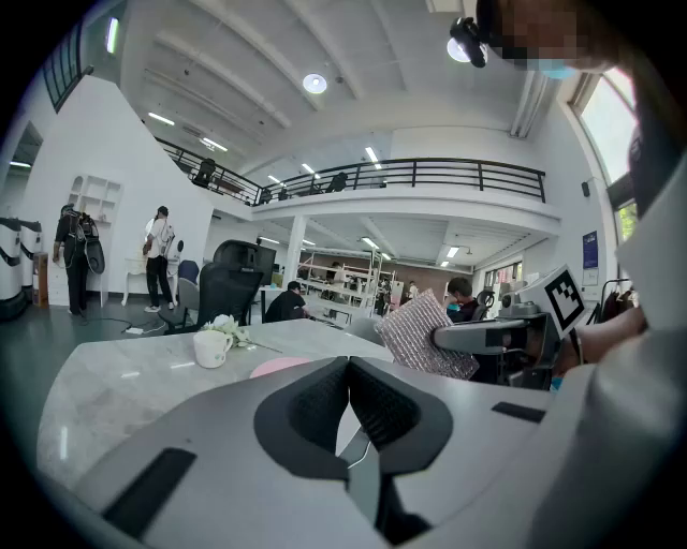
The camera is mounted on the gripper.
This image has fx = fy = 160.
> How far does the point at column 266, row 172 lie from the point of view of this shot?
452.2 centimeters
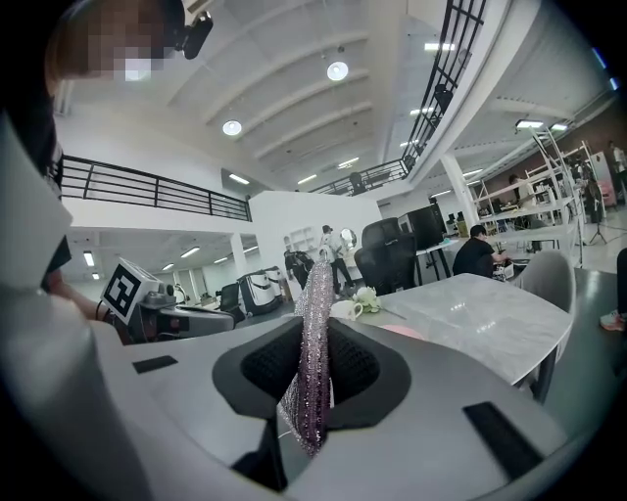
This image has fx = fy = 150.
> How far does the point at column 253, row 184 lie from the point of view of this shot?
507.9 centimeters
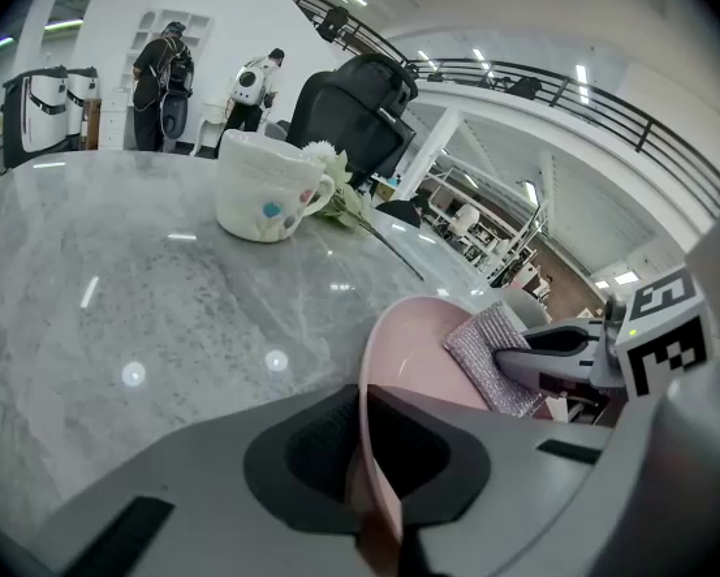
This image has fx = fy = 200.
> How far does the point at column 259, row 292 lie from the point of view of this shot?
14.0 centimeters
